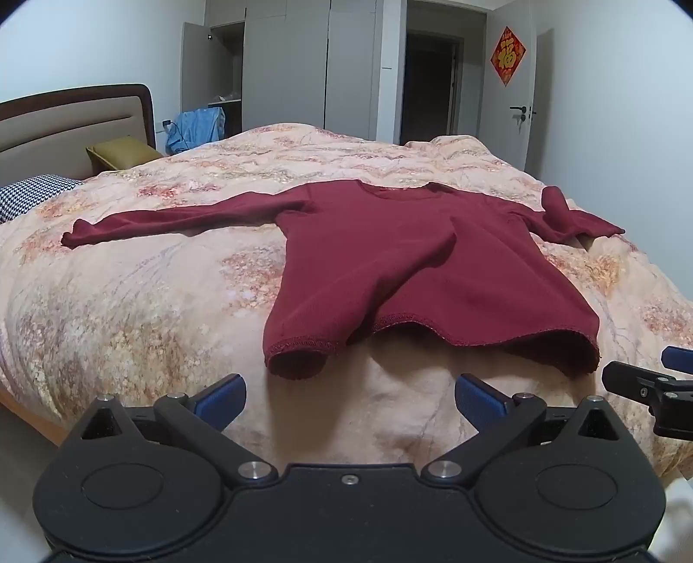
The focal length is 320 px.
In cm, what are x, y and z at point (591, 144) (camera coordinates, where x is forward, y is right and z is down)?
(158.5, 168.5, -106.7)

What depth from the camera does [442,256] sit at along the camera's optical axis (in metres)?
0.334

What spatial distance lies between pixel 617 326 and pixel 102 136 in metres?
2.268

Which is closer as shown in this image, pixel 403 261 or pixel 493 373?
pixel 493 373

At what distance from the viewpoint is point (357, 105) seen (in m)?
2.623

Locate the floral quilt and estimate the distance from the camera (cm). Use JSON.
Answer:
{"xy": [151, 281], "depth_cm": 29.4}

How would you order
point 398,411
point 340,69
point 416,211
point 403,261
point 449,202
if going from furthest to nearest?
1. point 340,69
2. point 449,202
3. point 416,211
4. point 403,261
5. point 398,411

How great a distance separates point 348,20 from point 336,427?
328.3 centimetres

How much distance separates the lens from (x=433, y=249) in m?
0.319

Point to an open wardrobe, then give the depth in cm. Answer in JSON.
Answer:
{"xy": [216, 77], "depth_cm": 266.8}

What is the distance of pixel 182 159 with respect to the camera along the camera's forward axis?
3.592 feet

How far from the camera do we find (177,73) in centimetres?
208.9

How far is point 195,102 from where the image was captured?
2.491m

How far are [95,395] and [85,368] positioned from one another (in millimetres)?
29

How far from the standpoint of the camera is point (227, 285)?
298 millimetres

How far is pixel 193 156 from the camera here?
3.778 feet

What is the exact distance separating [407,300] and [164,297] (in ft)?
0.742

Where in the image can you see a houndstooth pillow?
(34, 192)

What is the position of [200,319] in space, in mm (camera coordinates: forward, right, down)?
(259, -128, 18)

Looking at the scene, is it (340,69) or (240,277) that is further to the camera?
(340,69)

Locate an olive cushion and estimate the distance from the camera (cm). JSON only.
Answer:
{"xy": [120, 153], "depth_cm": 134.2}

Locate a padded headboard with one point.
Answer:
(65, 126)
